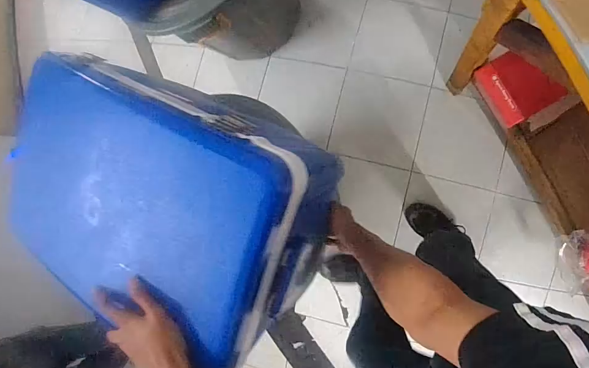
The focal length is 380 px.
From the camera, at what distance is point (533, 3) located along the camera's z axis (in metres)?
0.431

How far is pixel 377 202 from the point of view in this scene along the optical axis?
1236 millimetres

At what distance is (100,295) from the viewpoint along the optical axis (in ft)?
1.481

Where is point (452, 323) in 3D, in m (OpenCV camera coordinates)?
(0.154, 0.143, 0.338)

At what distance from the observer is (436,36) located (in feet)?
3.894

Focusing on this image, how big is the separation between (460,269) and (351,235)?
21.5cm

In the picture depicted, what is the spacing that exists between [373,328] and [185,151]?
19.60 inches

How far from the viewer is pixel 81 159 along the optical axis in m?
0.455

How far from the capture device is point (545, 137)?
35.95 inches

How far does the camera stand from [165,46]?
1.447 metres

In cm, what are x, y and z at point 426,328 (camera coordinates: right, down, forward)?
(13.4, 15.5, 36.3)

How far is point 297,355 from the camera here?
4.462 ft

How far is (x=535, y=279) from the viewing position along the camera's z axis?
108.4 centimetres

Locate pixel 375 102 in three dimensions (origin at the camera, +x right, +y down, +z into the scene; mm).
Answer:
(269, -280, 1249)
